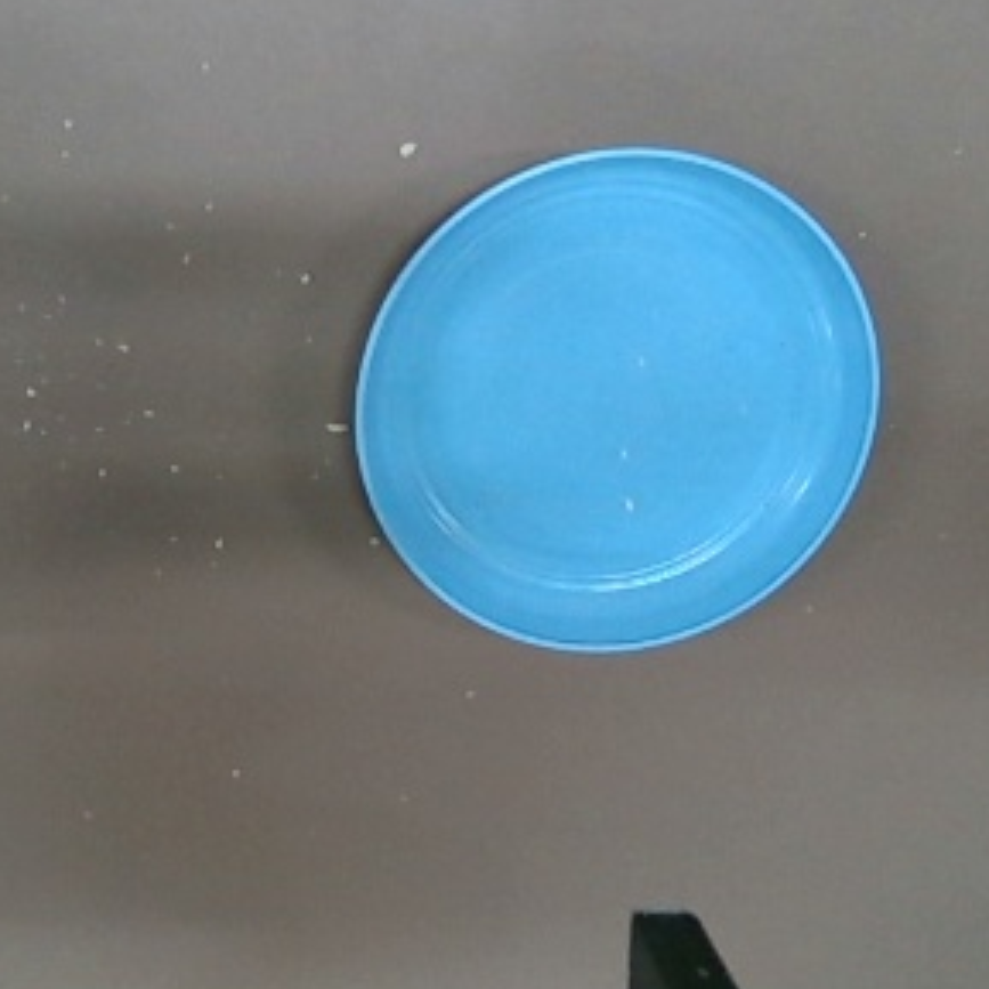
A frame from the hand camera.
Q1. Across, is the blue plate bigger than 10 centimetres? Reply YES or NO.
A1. YES

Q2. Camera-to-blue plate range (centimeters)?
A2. I'd estimate 52.3 centimetres.

